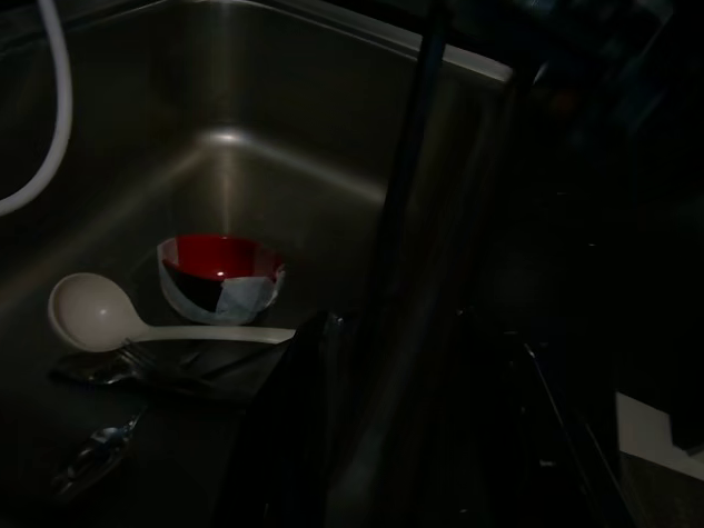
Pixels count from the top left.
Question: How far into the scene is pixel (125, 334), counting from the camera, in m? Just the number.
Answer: 0.391

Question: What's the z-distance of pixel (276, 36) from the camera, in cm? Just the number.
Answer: 50.6

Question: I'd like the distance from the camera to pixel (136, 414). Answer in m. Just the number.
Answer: 0.353

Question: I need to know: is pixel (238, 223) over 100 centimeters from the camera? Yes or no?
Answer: No.

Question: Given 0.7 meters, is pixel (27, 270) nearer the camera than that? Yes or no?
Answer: Yes.

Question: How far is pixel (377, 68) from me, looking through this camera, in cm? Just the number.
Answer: 49.4

